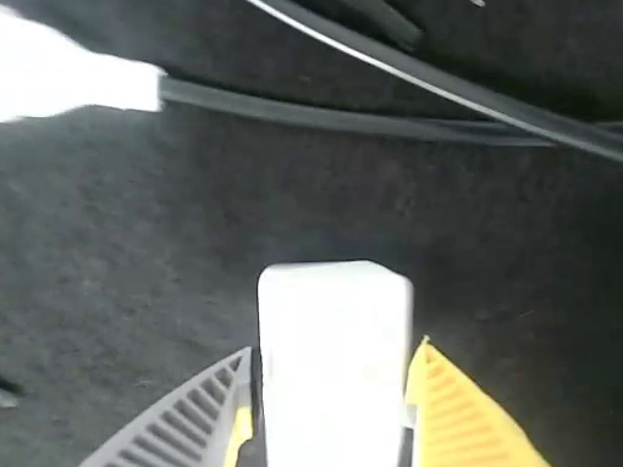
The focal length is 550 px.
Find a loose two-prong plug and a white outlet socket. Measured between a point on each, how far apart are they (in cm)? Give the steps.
Loose two-prong plug: at (44, 74), depth: about 12.9 cm
White outlet socket: at (335, 374), depth: about 11.8 cm
Difference across the image: about 9.5 cm
Depth difference = 12.9 - 11.8 = 1.1 cm
Straight-line distance = sqrt(difference across the image^2 + depth difference^2) = sqrt(9.5^2 + 1.1^2) = 9.6 cm
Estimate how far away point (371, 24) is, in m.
0.123
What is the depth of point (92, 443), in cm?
16.3
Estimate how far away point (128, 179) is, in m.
0.140
